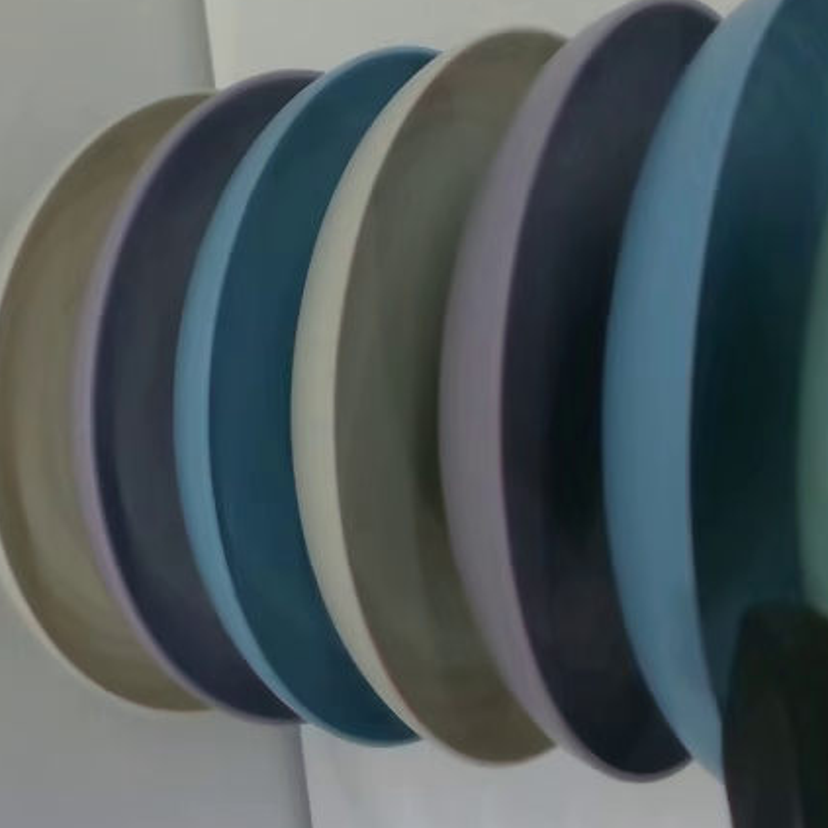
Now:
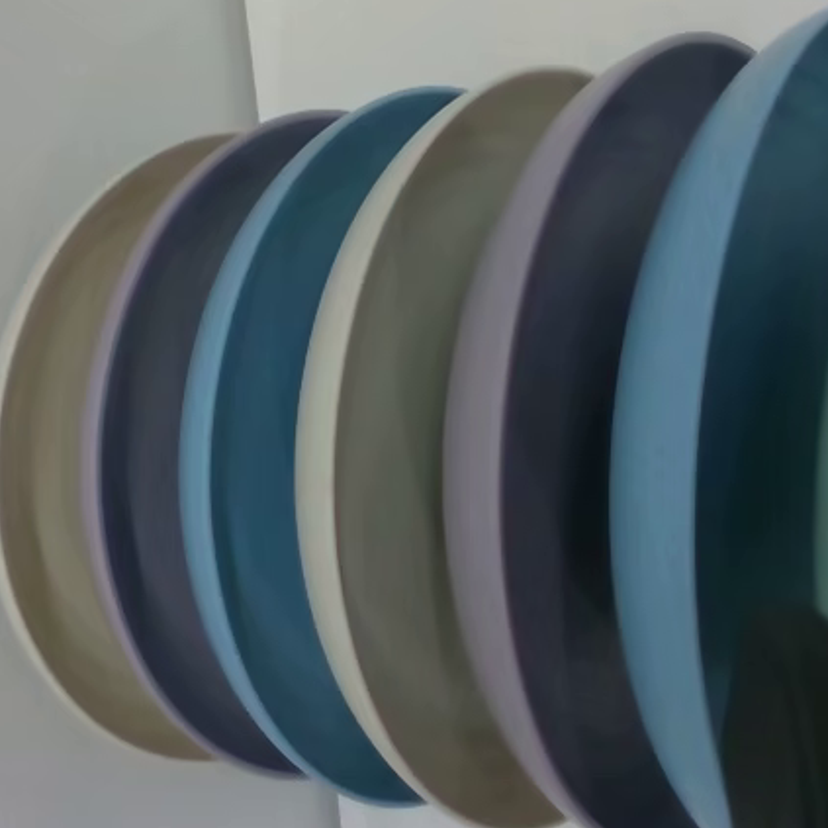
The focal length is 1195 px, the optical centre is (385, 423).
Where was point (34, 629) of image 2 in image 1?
[29, 595]
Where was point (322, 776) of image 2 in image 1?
[321, 721]
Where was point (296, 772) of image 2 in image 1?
[291, 718]
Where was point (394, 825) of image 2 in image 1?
[363, 763]
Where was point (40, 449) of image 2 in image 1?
[25, 420]
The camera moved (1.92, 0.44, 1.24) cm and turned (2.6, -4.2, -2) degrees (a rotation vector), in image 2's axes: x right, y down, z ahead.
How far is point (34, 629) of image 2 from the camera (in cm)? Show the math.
In image 1: (29, 595)
Lens distortion: small
Without the rotation = (29, 595) rotated by (-2.6, 4.2, 2) degrees = (114, 636)
Parallax in x = 114 - 34 = 80 px
Pixels from centre = 114 - 385 = -271 px
Depth = (focal length * move right - pixels from centre * move ahead) / parallax = (1195 * 1.92 - (-271) * 1.24) / 80 = (2294.4 - (-336.04)) / 80 = 2630.44 / 80 = 32.9 cm
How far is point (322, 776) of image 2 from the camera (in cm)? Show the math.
In image 1: (321, 721)
Lens distortion: small
Without the rotation = (321, 721) rotated by (-2.6, 4.2, 2) degrees = (397, 778)
Parallax in x = 397 - 322 = 75 px
Pixels from centre = 397 - 385 = 12 px
Depth = (focal length * move right - pixels from centre * move ahead) / parallax = (1195 * 1.92 - 12 * 1.24) / 75 = (2294.4 - 14.88) / 75 = 2279.52 / 75 = 30.4 cm
